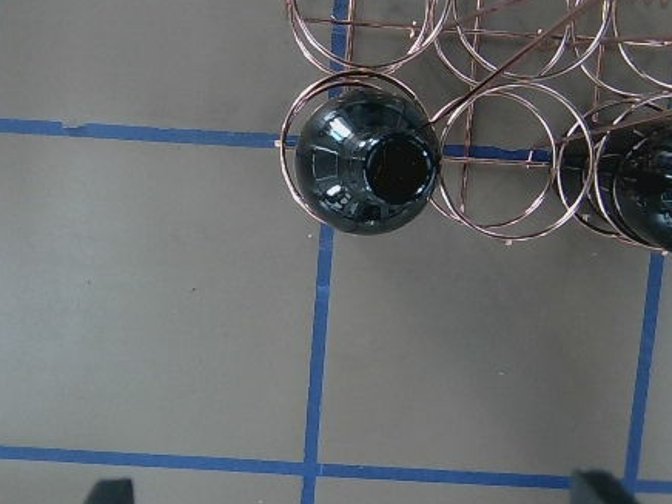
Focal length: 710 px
[request] Which has the lower depth value, the surface at 68,495 or the surface at 338,179?
[reply] surface at 338,179
[request] Between the surface at 406,403 and the surface at 239,87, how far is it in mm? Number only.
[reply] 258
[request] Tell me the distance from the viewpoint to the surface at 239,87. (in mm) Number only.
[reply] 491
